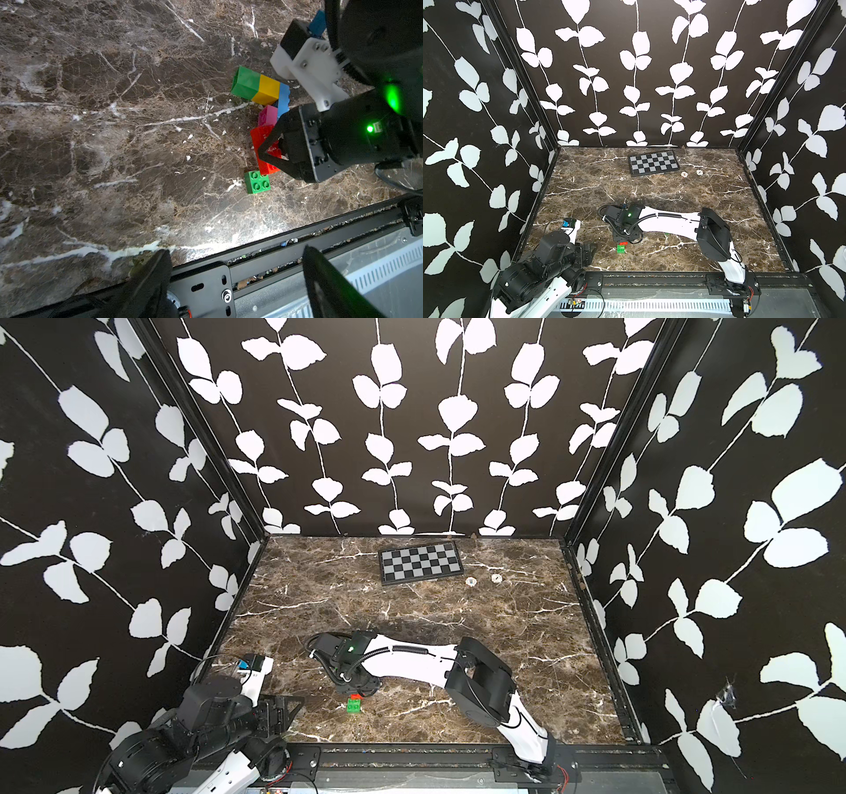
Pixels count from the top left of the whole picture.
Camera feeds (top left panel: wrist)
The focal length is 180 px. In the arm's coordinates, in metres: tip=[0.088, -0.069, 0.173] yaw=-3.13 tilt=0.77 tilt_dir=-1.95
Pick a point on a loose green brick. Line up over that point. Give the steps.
Loose green brick: at (257, 182)
Where the gripper would land: (193, 221)
Offset right in the image ≈ 0.092 m
Offset up in the image ≈ 0.051 m
Image right, in the arm's axes = (cos(yaw), sin(yaw)) = (cos(-3.13), sin(-3.13)) = (-1.000, -0.012)
Image up, in the arm's axes = (-sin(yaw), cos(yaw)) = (0.012, -1.000)
Move = offset right · image right + offset up · image up = 0.092 · (-1.000, -0.012) + 0.051 · (0.012, -1.000) = (-0.091, -0.052) m
Target = tip + move = (0.088, -0.069) + (-0.091, -0.052) = (-0.003, -0.121) m
Length of the move = √((-0.091)² + (-0.052)²) = 0.105 m
Lined up before the move (within 0.02 m)? 0.105 ≥ 0.02, so no
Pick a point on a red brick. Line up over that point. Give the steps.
Red brick: at (259, 134)
Where the gripper would land: (193, 221)
Offset right in the image ≈ 0.078 m
Offset up in the image ≈ 0.109 m
Image right, in the arm's axes = (cos(yaw), sin(yaw)) = (cos(-3.13), sin(-3.13)) = (-1.000, -0.012)
Image up, in the arm's axes = (-sin(yaw), cos(yaw)) = (0.012, -1.000)
Move = offset right · image right + offset up · image up = 0.078 · (-1.000, -0.012) + 0.109 · (0.012, -1.000) = (-0.077, -0.110) m
Target = tip + move = (0.088, -0.069) + (-0.077, -0.110) = (0.011, -0.179) m
Length of the move = √((-0.077)² + (-0.110)²) = 0.134 m
Lined up before the move (within 0.02 m)? 0.134 ≥ 0.02, so no
